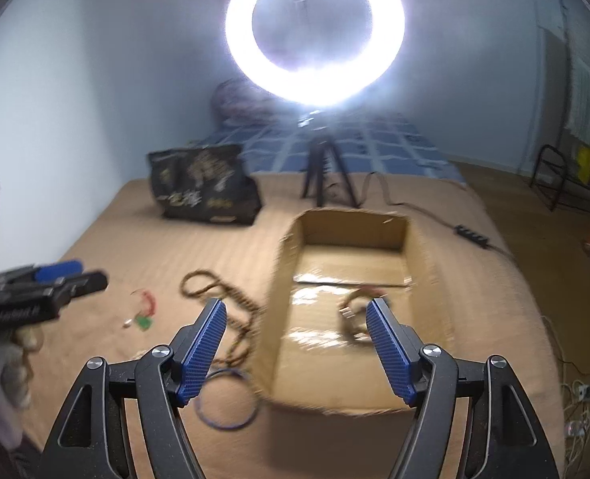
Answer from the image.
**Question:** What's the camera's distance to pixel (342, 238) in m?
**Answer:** Roughly 0.370 meters.

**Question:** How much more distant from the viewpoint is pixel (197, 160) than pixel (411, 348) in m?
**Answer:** About 0.330 meters further away.

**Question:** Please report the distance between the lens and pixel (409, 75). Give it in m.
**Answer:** Pixel (409, 75) sits about 1.189 meters away.

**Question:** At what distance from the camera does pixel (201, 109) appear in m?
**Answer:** Approximately 0.990 meters.

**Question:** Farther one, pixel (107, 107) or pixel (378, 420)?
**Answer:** Pixel (107, 107).

